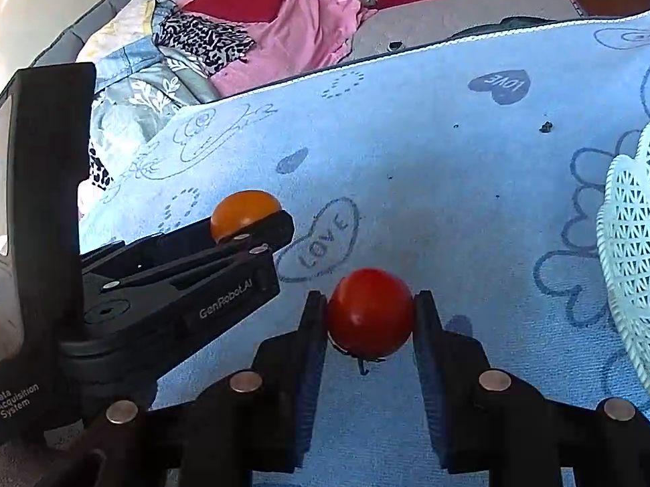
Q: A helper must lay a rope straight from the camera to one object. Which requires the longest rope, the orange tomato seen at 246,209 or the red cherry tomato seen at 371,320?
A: the orange tomato
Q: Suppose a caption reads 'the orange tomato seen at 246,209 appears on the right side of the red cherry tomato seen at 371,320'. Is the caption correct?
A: no
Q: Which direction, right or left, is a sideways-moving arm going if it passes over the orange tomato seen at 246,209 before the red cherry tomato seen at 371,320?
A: right
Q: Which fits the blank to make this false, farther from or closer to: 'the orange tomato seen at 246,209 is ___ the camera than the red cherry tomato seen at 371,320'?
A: closer to
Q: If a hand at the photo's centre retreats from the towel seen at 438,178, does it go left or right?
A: left
